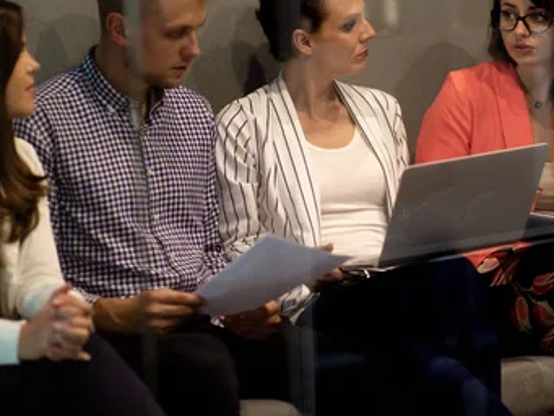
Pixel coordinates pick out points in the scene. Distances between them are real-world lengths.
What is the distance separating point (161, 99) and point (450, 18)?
2.39 feet

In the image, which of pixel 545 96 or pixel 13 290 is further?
pixel 545 96

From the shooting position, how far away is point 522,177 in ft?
17.0

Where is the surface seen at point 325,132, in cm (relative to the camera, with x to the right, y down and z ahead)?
(9, -14, 498)

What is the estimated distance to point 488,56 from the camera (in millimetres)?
5215

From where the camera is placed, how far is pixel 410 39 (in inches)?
200

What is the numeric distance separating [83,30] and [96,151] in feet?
0.70

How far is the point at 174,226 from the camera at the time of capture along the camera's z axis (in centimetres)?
471

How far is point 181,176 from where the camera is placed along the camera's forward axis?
4725 mm

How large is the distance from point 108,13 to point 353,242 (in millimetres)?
652

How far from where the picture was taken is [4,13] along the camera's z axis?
14.8 feet

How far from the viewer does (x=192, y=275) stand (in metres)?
4.71

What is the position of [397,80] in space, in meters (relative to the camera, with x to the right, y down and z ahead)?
(0.22, -0.24, 5.05)

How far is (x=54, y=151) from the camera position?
4.53 metres

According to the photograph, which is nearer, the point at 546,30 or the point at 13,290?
the point at 13,290

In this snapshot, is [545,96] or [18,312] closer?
[18,312]

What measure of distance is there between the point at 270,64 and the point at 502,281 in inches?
29.2

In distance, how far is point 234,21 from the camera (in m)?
4.81

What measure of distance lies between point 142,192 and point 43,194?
0.73ft

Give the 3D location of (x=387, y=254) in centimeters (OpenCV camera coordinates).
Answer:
(20, 9, 498)

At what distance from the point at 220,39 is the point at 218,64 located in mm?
43
